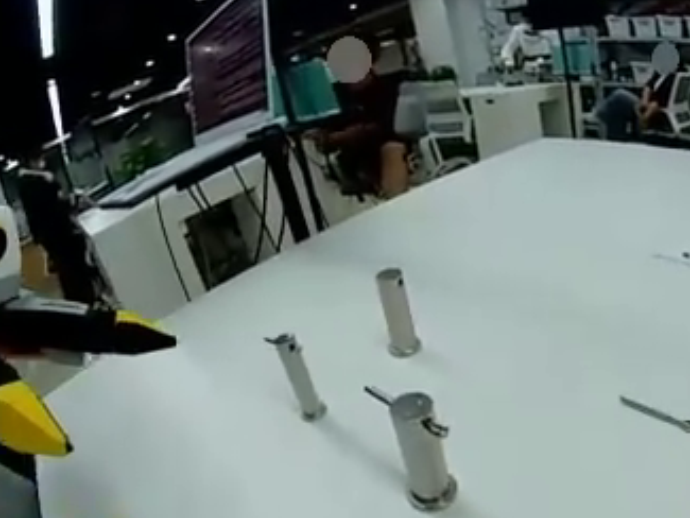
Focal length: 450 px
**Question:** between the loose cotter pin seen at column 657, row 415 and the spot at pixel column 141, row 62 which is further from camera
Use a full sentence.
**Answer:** Ranking the loose cotter pin seen at column 657, row 415 and the spot at pixel column 141, row 62 by depth, the farther comes out as the spot at pixel column 141, row 62.

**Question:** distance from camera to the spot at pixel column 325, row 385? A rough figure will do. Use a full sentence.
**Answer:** The picture puts the spot at pixel column 325, row 385 at a depth of 33 centimetres.

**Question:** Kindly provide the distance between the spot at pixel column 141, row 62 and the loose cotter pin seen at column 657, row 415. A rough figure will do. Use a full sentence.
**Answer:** Measured in 3D, the distance from the spot at pixel column 141, row 62 to the loose cotter pin seen at column 657, row 415 is 596 centimetres.

